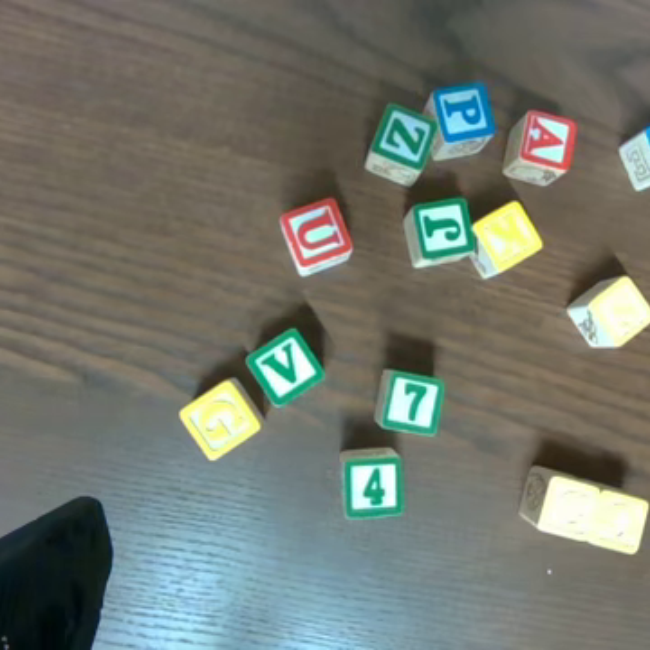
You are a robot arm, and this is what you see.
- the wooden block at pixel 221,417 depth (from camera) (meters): 0.29
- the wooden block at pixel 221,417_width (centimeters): 3
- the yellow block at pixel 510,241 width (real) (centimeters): 3
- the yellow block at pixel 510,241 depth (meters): 0.32
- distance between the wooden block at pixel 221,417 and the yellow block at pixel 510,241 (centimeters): 18
